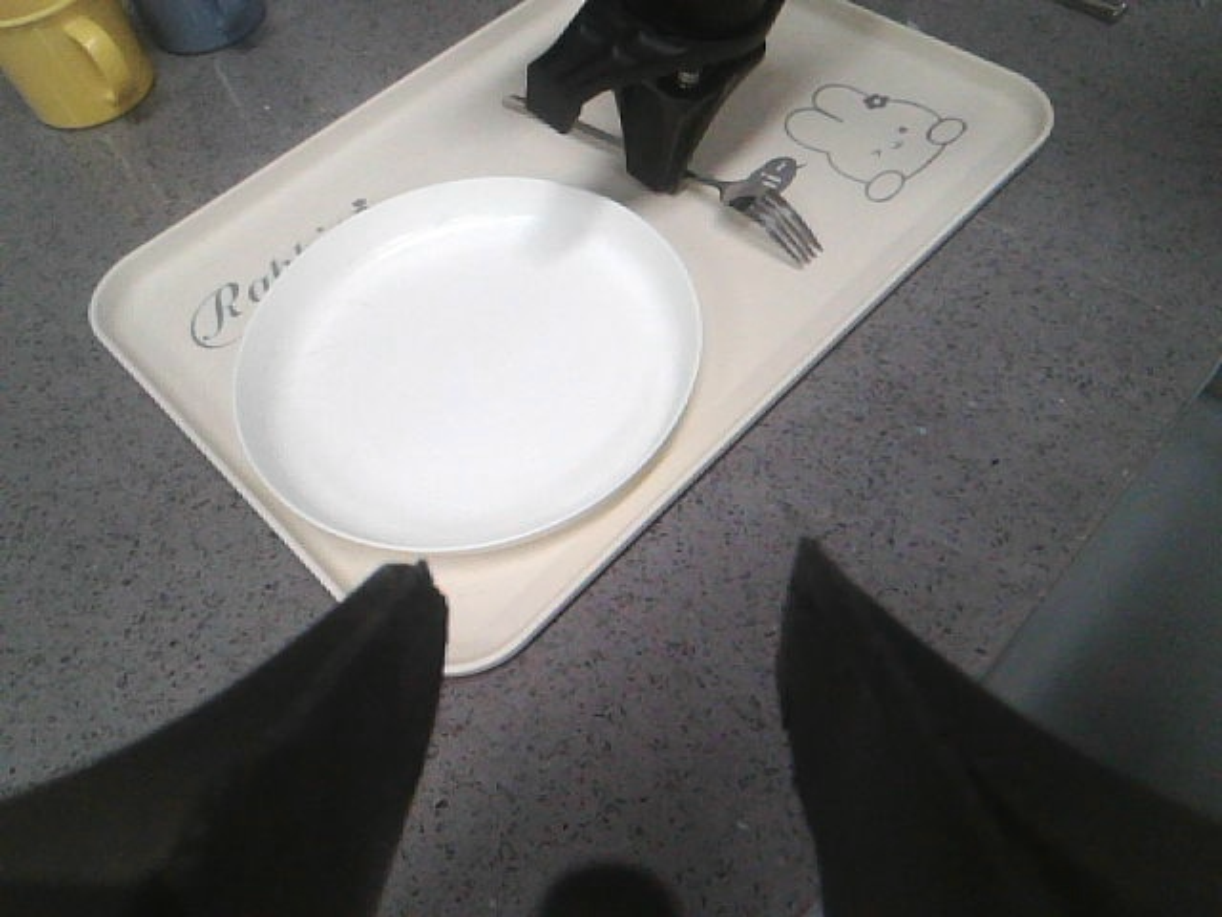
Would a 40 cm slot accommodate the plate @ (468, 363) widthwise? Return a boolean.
True
